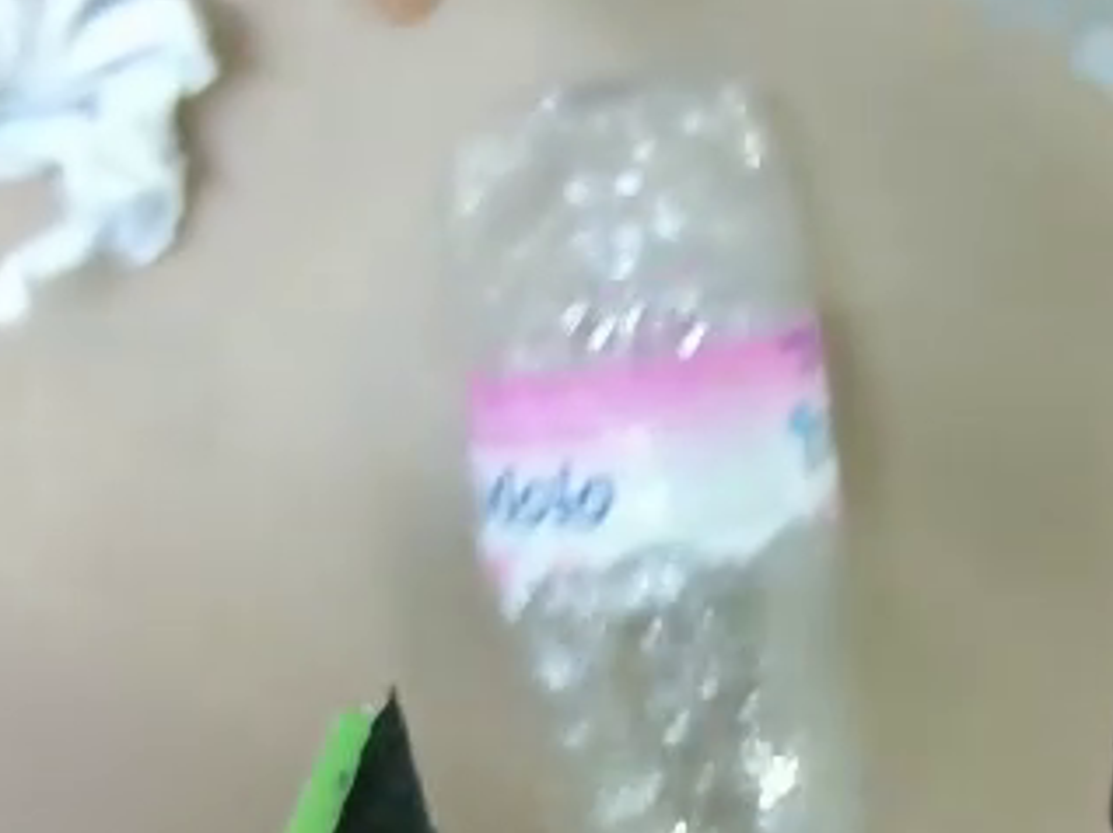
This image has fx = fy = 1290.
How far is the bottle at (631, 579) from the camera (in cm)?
19.9
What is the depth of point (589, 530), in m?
0.185
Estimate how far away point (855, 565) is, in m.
0.235
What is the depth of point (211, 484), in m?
0.233
